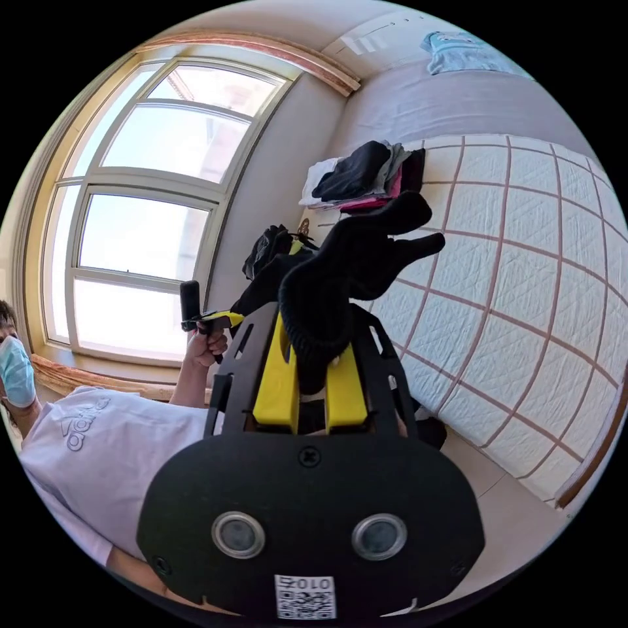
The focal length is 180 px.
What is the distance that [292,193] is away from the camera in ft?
3.442

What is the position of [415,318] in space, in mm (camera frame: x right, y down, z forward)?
(295, -5, 480)

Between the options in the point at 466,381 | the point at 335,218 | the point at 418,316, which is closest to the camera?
the point at 466,381

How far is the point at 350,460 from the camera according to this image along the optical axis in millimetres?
44

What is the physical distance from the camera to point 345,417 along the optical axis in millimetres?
61

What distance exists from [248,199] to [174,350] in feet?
4.321

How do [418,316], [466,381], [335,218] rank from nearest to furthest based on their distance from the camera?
[466,381], [418,316], [335,218]

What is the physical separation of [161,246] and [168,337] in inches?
28.35

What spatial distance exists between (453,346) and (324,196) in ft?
2.204

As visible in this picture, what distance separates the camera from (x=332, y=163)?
2.214ft

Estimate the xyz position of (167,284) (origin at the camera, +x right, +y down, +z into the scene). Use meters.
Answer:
(-1.067, -0.265, 1.074)

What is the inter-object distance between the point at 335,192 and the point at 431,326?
54.4cm

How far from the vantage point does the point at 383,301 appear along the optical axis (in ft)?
1.884

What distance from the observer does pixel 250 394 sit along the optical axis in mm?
67

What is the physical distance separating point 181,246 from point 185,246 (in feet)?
0.103

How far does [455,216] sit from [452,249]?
0.119 meters

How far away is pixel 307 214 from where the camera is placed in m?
1.073

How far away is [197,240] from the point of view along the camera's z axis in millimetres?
1080

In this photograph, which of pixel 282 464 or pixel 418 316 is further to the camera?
pixel 418 316

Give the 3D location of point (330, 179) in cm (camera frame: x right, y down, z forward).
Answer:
(6.8, -53.4, 57.2)

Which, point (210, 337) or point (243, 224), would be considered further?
point (243, 224)

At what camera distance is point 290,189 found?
40.53 inches

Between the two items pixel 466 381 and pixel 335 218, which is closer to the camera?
pixel 466 381
